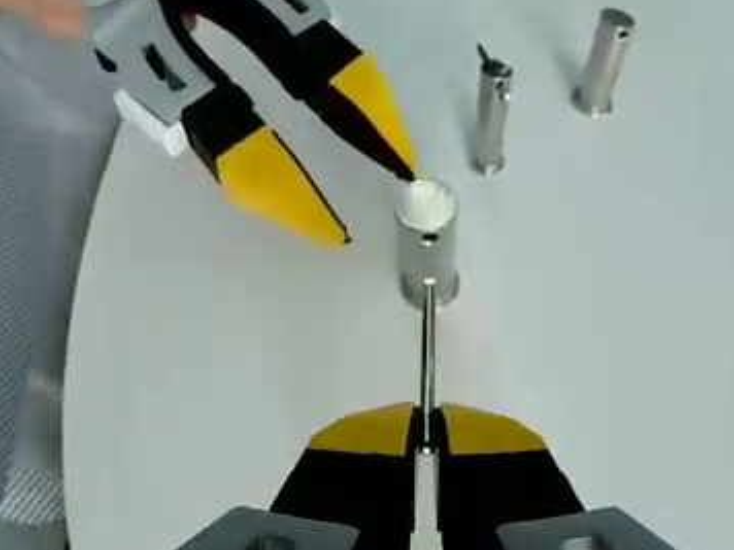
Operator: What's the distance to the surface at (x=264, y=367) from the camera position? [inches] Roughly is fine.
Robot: About 7 in.
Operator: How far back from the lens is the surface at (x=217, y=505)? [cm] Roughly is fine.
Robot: About 16 cm.
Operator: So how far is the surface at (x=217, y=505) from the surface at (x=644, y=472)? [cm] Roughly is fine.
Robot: About 17 cm.
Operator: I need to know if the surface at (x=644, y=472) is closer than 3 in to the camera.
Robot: No.
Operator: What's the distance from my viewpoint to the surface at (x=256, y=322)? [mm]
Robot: About 193 mm.
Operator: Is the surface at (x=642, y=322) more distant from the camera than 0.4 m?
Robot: No.
